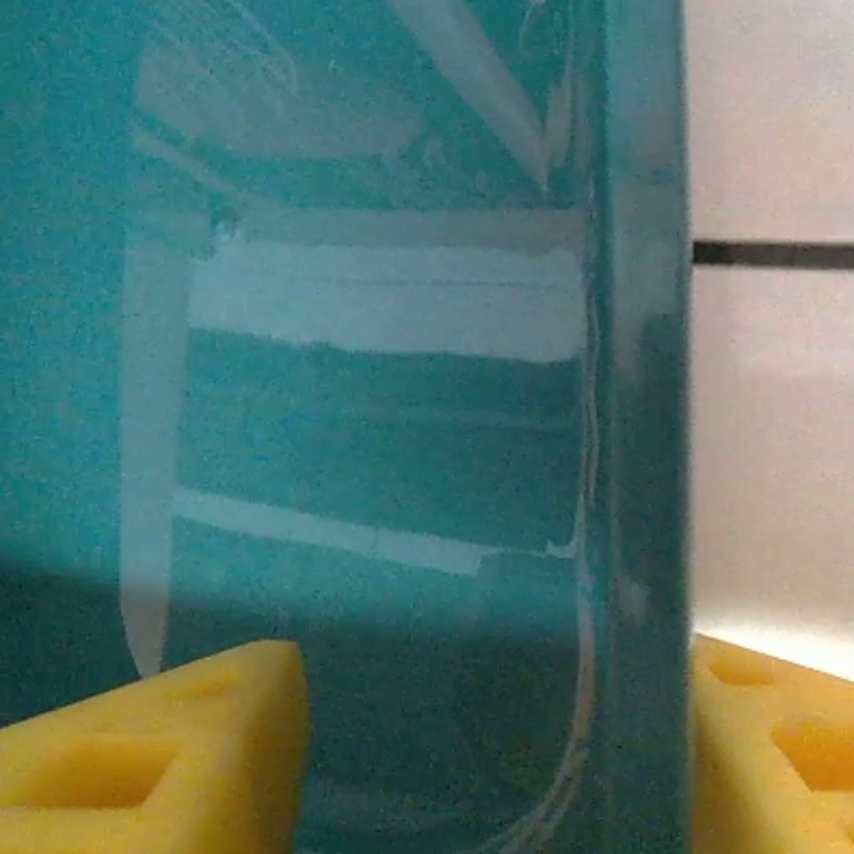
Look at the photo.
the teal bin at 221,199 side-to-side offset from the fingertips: 43 mm to the left.
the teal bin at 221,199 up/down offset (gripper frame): 31 mm up.
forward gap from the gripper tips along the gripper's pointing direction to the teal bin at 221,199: 81 mm.
